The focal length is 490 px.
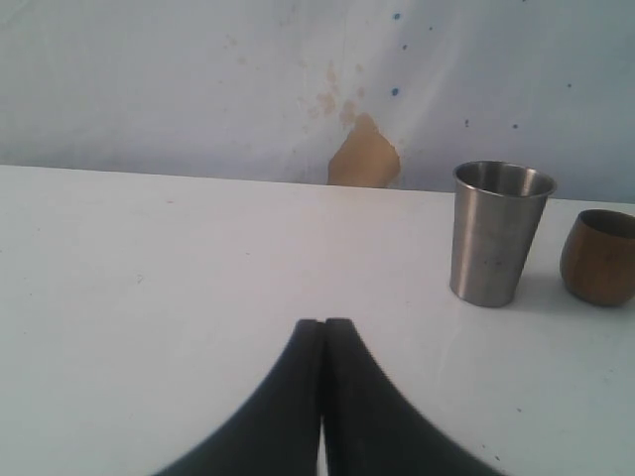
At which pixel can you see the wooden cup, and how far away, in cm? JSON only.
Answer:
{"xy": [601, 258], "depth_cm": 45.5}

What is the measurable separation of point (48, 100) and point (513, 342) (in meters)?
0.779

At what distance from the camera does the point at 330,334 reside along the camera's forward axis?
0.353 feet

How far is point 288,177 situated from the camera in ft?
2.708

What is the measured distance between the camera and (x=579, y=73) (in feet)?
2.302

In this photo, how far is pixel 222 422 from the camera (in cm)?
34.2

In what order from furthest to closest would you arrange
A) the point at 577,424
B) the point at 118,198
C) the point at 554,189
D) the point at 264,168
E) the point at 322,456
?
the point at 264,168 → the point at 118,198 → the point at 554,189 → the point at 577,424 → the point at 322,456

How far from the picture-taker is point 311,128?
30.78 inches

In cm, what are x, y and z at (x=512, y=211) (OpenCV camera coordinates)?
(16.9, -0.4, 42.3)

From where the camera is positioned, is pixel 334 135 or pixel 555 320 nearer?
pixel 555 320

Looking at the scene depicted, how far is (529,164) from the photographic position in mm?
771

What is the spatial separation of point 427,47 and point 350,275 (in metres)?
0.377

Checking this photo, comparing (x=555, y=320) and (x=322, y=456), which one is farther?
(x=555, y=320)

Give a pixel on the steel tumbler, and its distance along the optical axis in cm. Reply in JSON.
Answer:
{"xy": [497, 232], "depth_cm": 43.6}

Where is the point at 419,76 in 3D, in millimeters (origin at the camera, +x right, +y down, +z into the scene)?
(153, -207, 728)

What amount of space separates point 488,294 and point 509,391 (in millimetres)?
115

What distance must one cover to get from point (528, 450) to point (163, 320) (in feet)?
1.015

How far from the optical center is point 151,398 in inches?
14.25

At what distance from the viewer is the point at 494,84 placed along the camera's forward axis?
72.2cm
